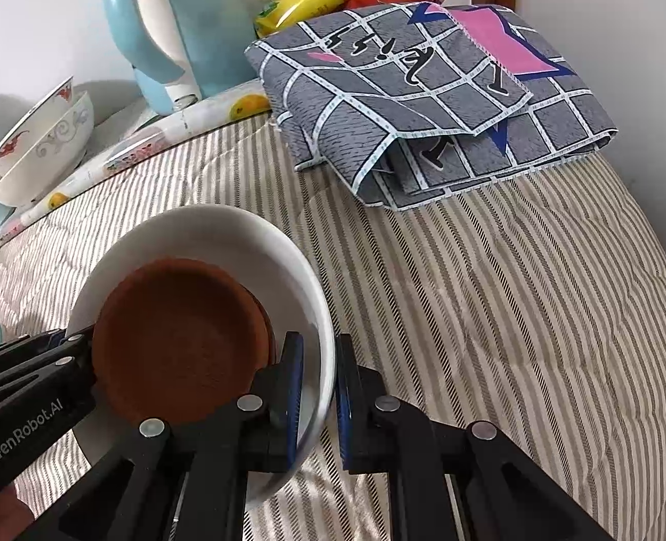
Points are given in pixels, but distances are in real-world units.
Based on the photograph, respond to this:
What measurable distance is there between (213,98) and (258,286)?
20.5 centimetres

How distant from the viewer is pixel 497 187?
186 mm

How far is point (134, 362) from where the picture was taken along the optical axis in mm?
107

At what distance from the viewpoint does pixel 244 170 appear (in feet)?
0.733

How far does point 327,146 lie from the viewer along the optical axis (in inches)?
6.18

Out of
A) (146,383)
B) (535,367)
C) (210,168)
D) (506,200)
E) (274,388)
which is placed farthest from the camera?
(210,168)

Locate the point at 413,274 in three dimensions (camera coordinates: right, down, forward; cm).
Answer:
(4.4, 0.2, 16.7)

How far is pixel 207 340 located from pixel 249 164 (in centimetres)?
15.3

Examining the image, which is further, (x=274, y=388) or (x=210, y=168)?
(x=210, y=168)

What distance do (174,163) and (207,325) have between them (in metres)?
0.193

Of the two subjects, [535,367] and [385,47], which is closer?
[535,367]

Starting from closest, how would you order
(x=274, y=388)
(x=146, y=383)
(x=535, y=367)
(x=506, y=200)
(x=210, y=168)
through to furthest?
(x=274, y=388) → (x=146, y=383) → (x=535, y=367) → (x=506, y=200) → (x=210, y=168)

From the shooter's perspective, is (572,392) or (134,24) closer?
(572,392)

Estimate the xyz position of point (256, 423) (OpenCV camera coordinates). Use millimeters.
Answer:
(-19, 39, 73)

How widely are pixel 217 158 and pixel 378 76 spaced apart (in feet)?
0.467

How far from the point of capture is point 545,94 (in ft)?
0.582

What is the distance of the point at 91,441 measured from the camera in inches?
3.47

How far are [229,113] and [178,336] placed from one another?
207 millimetres

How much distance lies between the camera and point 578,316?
139 millimetres

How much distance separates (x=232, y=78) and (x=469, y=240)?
0.863 ft

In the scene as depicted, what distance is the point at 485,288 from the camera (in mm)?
156

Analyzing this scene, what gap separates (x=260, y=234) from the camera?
118mm

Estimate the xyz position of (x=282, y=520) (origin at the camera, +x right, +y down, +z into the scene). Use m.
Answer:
(-0.022, 0.120, 0.114)
